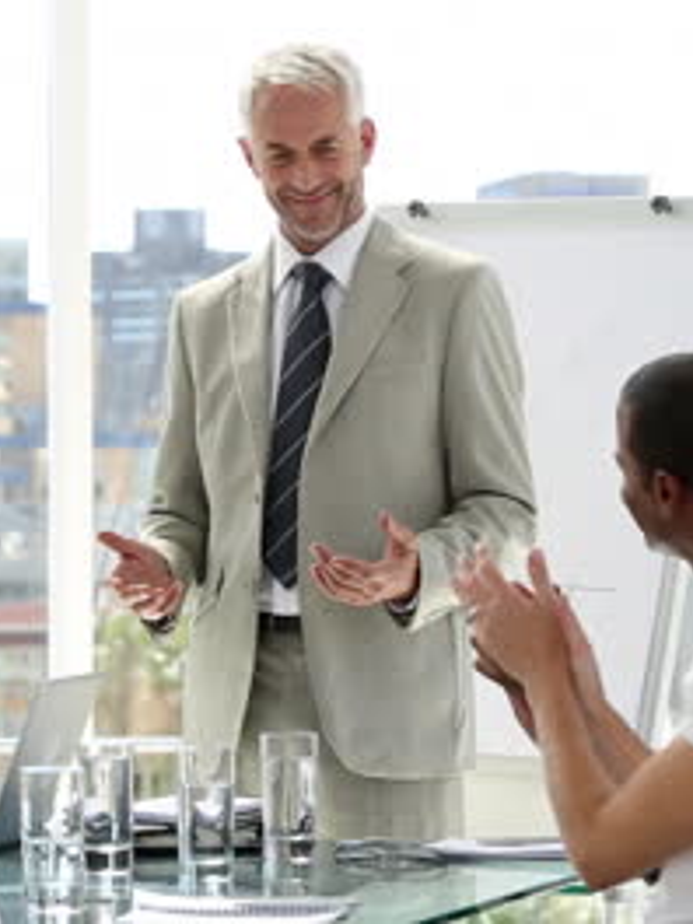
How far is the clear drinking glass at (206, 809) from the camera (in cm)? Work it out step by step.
Edges: (209, 745), (205, 889)
Actual size: about 16.7 cm
Size in the image = sqrt((209 - 205)^2 + (889 - 745)^2) = 144 px
Focal length: about 2690 px
Depth = focal length * actual size / size in the image = 2690 * 16.7 / 144 = 312.0 cm
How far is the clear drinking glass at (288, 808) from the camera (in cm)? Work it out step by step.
Edges: (287, 730), (287, 886)
Actual size: about 18.1 cm
Size in the image = 886 - 730 = 156 px
Depth = focal length * actual size / size in the image = 2690 * 18.1 / 156 = 312.1 cm
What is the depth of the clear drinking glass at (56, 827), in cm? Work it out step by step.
Edges: (50, 765), (51, 908)
Actual size: about 14.6 cm
Size in the image = sqrt((51 - 50)^2 + (908 - 765)^2) = 143 px
Depth = focal length * actual size / size in the image = 2690 * 14.6 / 143 = 274.6 cm
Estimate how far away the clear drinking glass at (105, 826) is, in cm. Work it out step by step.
Edges: (109, 744), (109, 888)
Actual size: about 15.6 cm
Size in the image = 888 - 744 = 144 px
Depth = focal length * actual size / size in the image = 2690 * 15.6 / 144 = 291.4 cm
